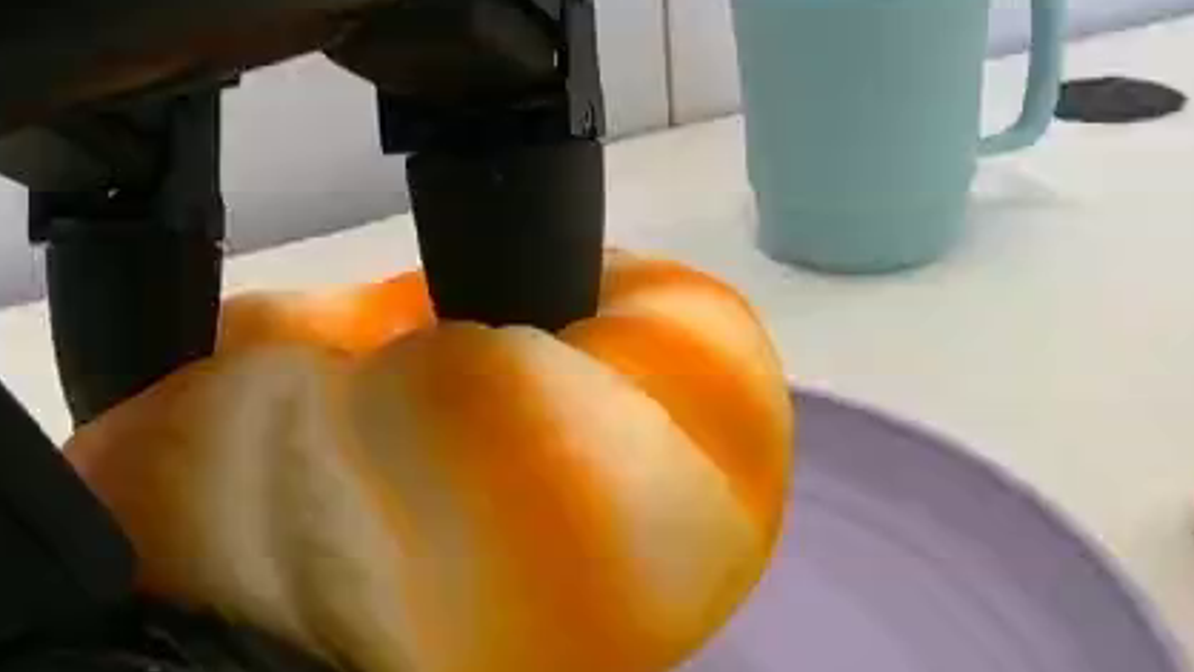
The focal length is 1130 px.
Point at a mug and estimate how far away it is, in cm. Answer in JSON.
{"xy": [858, 32], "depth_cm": 32.6}
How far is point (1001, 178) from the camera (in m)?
0.424
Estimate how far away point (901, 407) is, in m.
0.306
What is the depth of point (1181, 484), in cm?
26.1
